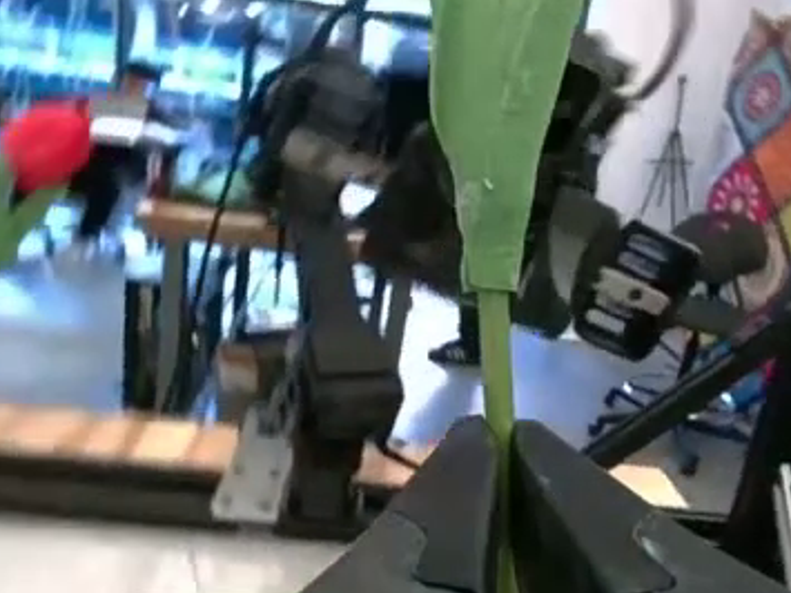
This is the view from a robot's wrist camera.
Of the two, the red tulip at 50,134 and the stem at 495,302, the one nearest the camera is the stem.
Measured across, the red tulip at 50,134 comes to 0.04 meters.
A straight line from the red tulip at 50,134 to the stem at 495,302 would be 0.33 meters long.
